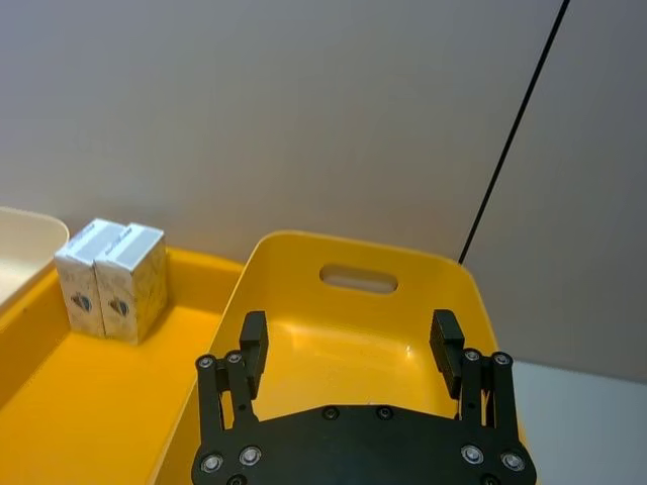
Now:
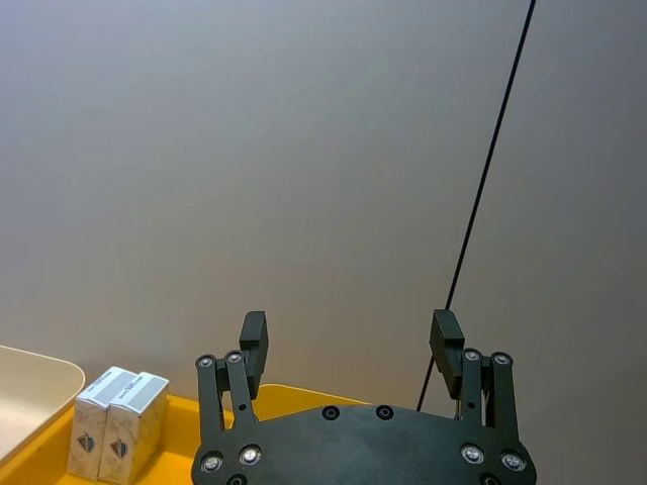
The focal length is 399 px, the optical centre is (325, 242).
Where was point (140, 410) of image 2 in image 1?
[131, 267]
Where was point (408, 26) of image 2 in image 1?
out of view
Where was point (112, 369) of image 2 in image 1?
[95, 222]
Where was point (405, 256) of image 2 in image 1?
[464, 47]
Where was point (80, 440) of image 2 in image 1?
[74, 299]
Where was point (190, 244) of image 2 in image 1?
[157, 49]
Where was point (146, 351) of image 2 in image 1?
[132, 199]
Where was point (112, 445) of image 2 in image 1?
[110, 303]
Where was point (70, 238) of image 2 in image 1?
out of view
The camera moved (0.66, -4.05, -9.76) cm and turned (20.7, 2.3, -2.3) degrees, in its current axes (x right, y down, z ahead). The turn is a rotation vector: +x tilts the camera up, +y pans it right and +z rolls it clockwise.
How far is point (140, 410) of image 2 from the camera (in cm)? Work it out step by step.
In image 1: (131, 267)
Lens distortion: small
Without the rotation = (131, 267) rotated by (-20.7, -2.3, 2.3) degrees = (87, 415)
Disparity in x = 87 - 140 = -53 px
Pixels from centre = 87 - 325 = -238 px
Depth = (focal length * move right - pixels from centre * move ahead) / disparity = (399 * 0.66 - (-238) * (-9.76)) / (-53) = (263.34 - 2322.88) / (-53) = -2059.54 / (-53) = 38.9 cm
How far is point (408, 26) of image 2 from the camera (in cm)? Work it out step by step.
In image 1: out of view, so can't triangulate
Depth: about 35.9 cm
